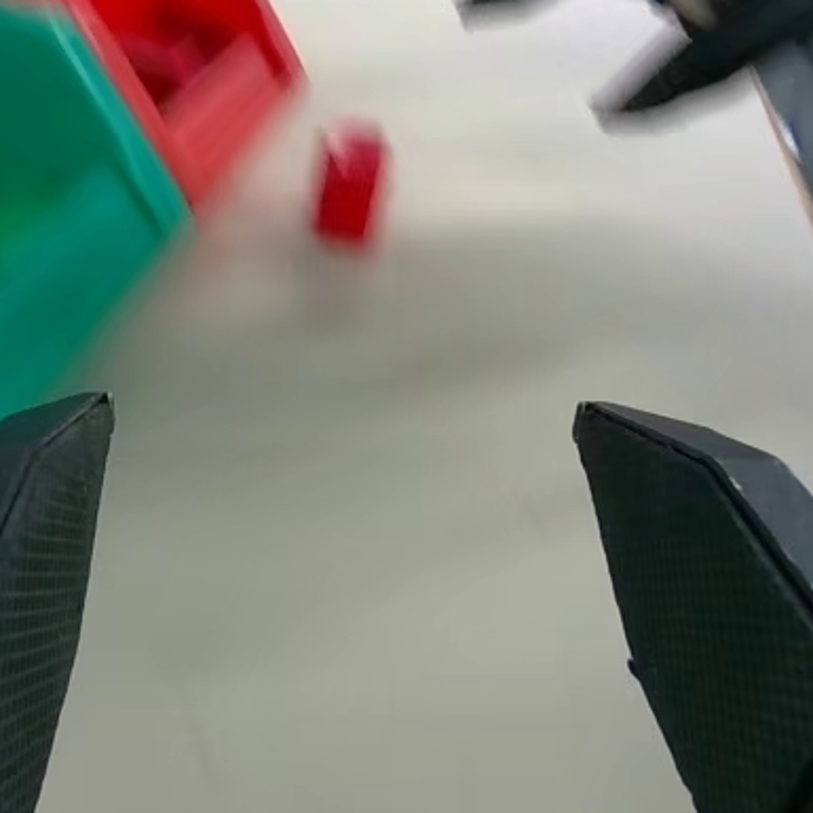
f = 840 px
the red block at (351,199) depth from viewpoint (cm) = 27.6
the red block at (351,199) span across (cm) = 2.0
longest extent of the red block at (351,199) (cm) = 3.8
